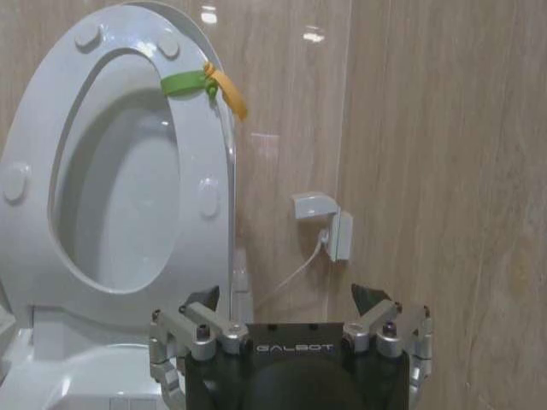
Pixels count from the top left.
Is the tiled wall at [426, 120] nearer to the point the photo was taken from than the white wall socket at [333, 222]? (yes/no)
yes
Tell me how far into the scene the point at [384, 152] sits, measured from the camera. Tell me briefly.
63.6 centimetres.
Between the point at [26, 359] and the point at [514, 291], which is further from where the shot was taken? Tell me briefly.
The point at [26, 359], I'd say.
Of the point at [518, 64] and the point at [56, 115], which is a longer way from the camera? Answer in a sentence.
The point at [56, 115] is farther.
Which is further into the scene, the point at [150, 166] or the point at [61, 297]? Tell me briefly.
Looks like the point at [150, 166].
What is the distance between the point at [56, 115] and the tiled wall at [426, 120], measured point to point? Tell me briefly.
roughly 62.0 centimetres
